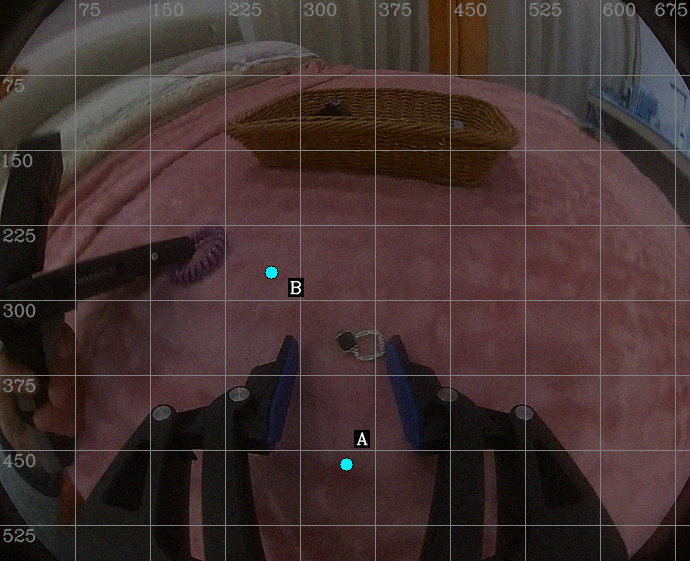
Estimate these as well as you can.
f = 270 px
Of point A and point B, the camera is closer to point A.
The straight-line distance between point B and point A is 0.117 meters.
